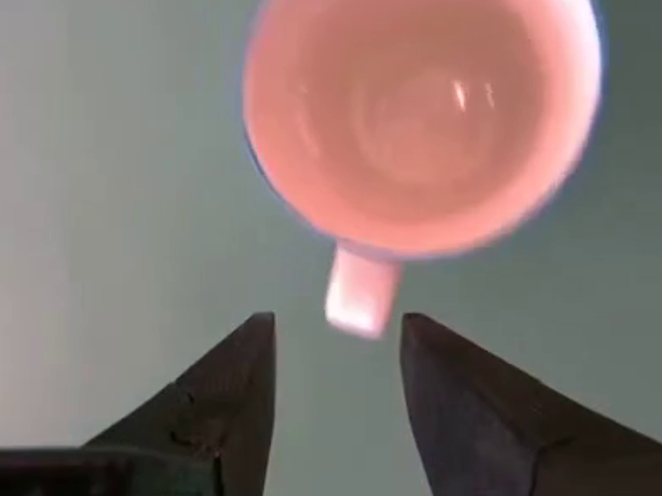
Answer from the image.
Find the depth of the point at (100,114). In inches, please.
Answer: 9.8 inches.
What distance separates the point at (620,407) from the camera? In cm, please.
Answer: 22.7 centimeters.
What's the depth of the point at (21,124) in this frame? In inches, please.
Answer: 10.2 inches.
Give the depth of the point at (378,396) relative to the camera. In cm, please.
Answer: 24.7 centimeters.
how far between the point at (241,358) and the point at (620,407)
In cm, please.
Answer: 19.9 centimeters.
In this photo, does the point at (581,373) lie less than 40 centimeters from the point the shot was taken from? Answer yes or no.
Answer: Yes.
